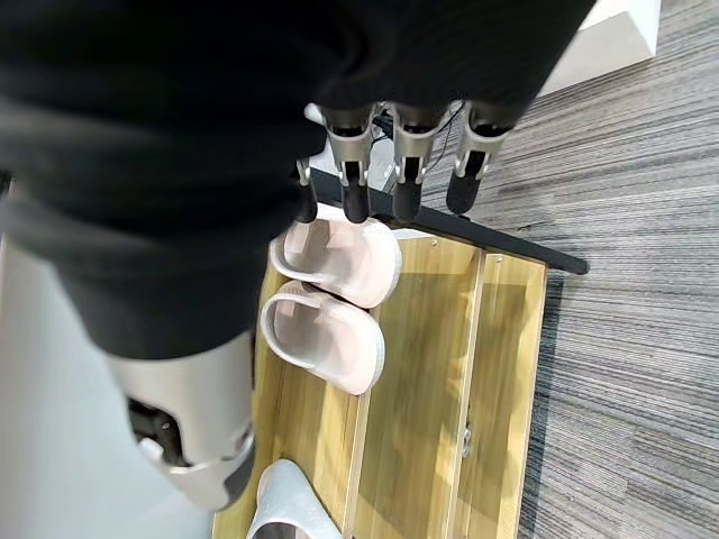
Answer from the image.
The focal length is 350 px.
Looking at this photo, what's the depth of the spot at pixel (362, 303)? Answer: 34.9 cm
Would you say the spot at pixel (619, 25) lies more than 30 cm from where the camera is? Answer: Yes
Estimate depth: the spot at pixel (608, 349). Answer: 57.0 cm
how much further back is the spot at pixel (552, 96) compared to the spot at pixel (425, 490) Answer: 17.7 cm
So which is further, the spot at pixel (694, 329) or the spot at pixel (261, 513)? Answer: The spot at pixel (694, 329)
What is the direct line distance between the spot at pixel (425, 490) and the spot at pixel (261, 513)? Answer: 23.8 cm
